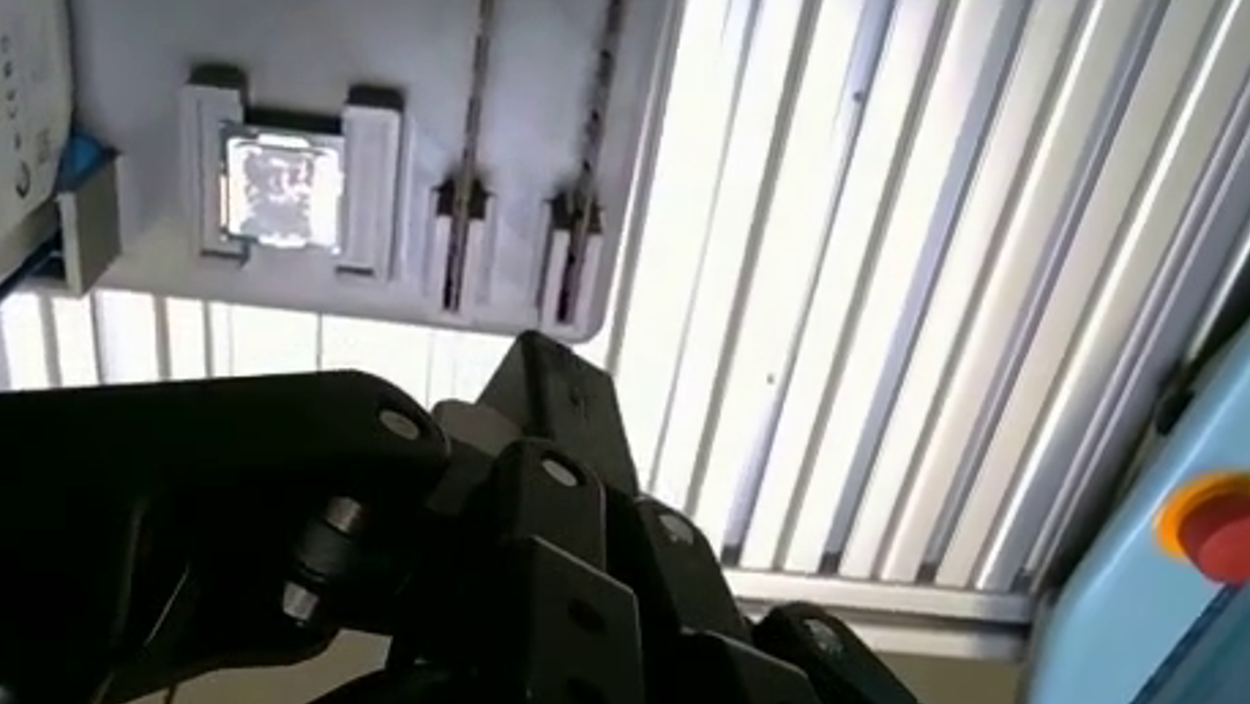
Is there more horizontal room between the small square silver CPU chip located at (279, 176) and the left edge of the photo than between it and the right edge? no
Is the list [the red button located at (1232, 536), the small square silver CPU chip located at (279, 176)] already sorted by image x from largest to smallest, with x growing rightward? yes
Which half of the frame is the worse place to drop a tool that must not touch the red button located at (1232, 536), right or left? right
